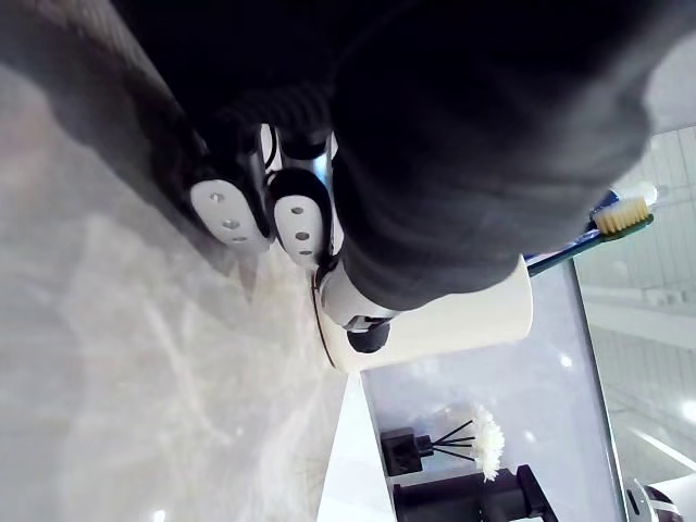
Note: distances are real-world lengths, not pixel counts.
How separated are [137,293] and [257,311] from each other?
57mm

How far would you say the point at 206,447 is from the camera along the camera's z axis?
9.6 centimetres

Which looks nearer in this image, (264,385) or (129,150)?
(129,150)

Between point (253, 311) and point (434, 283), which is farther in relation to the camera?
point (253, 311)

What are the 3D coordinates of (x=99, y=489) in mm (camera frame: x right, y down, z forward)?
(-49, 42, 64)

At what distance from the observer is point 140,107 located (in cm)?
9.1

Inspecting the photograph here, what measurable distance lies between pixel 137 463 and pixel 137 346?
0.026 meters

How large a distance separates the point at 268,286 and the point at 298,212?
6.2 cm

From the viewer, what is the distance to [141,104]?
91 mm

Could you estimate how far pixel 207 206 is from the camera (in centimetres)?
9.6

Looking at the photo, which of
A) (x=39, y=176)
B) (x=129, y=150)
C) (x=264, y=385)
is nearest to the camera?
(x=39, y=176)

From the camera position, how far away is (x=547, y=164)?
4.8 centimetres

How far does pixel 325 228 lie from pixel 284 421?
0.279 ft

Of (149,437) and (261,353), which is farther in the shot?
(261,353)

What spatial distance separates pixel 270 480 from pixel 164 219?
3.85 inches

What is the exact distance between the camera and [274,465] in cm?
12.4

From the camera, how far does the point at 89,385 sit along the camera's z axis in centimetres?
6.6

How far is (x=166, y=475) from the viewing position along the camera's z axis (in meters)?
0.081

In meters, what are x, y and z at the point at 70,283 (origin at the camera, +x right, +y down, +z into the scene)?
(-0.055, 0.001, 0.064)

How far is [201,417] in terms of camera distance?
0.316ft

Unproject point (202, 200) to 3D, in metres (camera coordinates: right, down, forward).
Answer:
(-0.043, -0.021, 0.094)

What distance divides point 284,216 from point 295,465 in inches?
4.26

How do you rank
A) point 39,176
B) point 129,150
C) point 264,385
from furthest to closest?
point 264,385 → point 129,150 → point 39,176
